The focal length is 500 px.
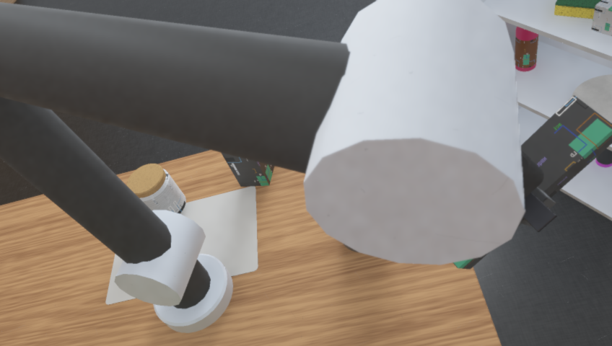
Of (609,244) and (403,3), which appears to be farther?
(609,244)

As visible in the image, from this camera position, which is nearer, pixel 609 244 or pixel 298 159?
pixel 298 159

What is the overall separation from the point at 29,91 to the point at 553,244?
1.583 metres

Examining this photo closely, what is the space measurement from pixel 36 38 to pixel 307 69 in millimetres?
225

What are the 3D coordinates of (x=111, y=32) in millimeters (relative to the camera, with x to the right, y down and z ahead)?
(-133, -96, 345)

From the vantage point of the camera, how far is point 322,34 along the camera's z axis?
2.688 m

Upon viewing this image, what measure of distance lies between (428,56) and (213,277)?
72.0 cm

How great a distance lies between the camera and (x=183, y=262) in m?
0.777

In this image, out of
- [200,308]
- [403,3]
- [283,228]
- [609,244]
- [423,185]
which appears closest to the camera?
[423,185]

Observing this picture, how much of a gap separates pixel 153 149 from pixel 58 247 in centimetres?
139.8

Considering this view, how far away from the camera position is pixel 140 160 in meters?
2.415

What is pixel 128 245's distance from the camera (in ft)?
2.350

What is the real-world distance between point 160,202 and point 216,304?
0.859 ft

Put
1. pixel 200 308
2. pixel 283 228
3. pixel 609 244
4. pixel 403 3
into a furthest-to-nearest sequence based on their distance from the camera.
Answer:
pixel 609 244 → pixel 283 228 → pixel 200 308 → pixel 403 3

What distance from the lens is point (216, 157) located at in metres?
1.137

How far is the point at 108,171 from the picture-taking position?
679mm

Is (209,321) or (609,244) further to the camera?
(609,244)

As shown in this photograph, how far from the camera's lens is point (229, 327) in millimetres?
850

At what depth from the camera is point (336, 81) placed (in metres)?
0.265

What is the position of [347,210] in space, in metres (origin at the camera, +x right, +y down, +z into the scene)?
(0.022, 0.020, 0.260)

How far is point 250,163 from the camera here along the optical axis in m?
0.988

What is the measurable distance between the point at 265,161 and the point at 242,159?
2.233ft

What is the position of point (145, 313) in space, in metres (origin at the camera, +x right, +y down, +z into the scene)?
(-0.292, 0.256, 0.915)
